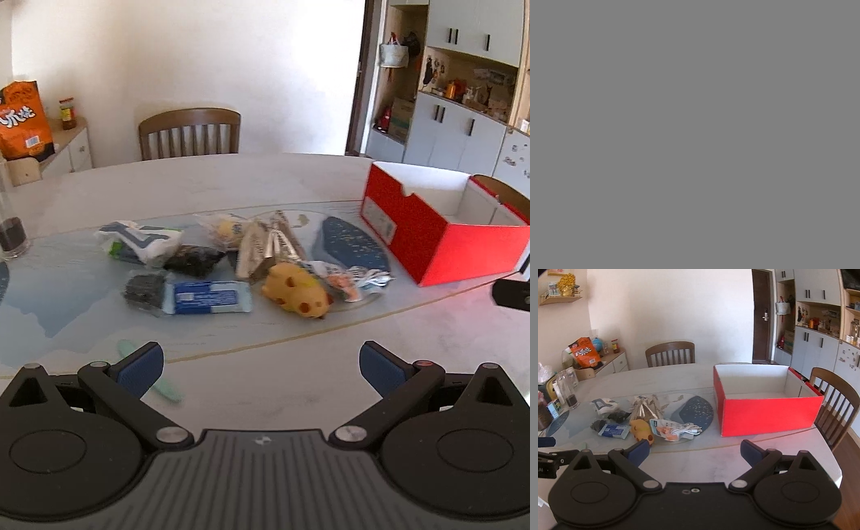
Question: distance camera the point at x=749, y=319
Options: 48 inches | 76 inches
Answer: 48 inches

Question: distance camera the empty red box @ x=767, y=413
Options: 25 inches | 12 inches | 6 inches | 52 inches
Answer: 12 inches

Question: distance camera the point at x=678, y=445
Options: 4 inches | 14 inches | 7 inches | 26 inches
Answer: 14 inches

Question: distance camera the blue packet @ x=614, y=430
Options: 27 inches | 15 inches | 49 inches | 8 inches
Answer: 15 inches

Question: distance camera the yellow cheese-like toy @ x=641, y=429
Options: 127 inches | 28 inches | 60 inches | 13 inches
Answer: 13 inches

